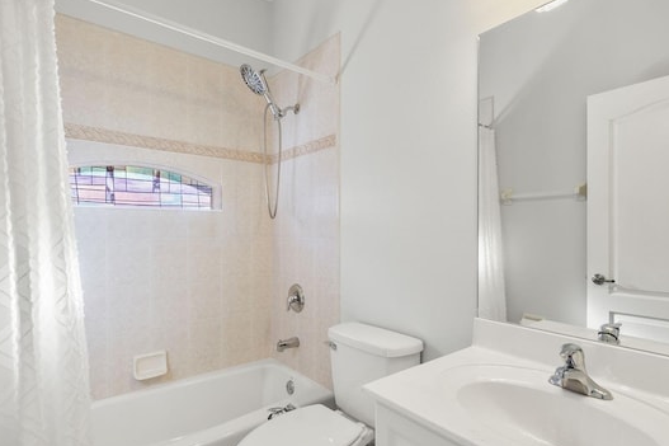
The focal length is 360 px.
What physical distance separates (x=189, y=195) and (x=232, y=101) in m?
0.63

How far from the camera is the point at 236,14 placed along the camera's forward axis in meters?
2.25

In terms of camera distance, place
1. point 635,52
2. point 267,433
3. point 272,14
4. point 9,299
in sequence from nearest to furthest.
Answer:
point 635,52
point 9,299
point 267,433
point 272,14

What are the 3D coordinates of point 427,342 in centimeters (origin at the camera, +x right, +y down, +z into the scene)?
(36, 46, 137)

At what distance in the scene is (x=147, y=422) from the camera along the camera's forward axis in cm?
186

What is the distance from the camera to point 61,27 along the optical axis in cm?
173

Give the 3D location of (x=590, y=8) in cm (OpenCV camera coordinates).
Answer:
(70, -59, 95)

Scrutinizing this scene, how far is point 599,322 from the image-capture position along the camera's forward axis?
936 mm

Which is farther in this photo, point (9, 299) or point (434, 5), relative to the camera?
point (434, 5)

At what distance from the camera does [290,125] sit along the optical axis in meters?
2.17

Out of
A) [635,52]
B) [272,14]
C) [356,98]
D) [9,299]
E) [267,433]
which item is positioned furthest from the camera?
[272,14]

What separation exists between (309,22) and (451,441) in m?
2.09

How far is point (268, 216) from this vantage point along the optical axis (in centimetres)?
236

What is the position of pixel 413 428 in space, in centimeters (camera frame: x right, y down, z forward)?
(18, 46, 79)

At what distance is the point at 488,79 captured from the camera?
1183 millimetres

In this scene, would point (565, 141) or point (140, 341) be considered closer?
point (565, 141)

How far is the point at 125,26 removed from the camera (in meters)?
1.88

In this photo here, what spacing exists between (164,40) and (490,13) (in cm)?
168

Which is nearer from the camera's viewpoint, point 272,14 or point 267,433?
point 267,433

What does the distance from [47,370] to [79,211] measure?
88 cm

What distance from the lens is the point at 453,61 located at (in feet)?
4.20

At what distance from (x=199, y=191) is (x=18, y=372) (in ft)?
4.11

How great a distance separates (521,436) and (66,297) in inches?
53.2
